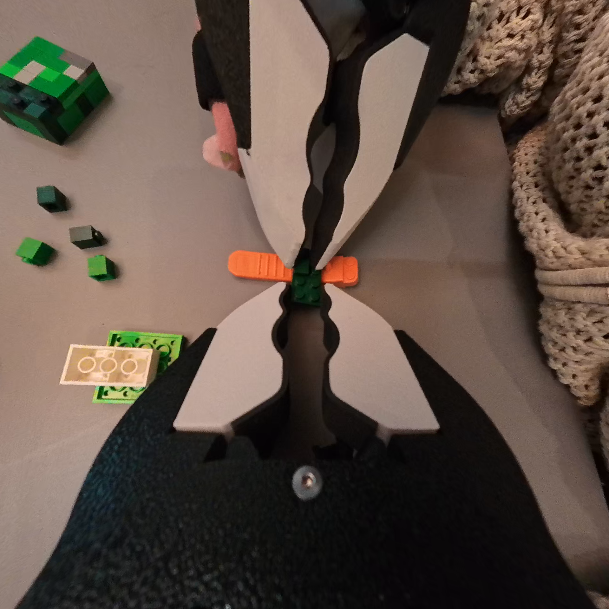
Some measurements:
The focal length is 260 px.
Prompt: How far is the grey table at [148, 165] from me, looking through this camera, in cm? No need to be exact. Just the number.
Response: 15

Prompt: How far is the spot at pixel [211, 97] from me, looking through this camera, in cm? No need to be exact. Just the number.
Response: 10

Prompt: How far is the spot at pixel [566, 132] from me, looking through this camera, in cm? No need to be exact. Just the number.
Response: 13

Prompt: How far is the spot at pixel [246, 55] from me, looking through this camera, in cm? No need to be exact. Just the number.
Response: 8

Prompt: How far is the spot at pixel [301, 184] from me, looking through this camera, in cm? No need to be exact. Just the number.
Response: 10

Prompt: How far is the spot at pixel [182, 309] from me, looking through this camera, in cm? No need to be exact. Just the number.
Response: 13

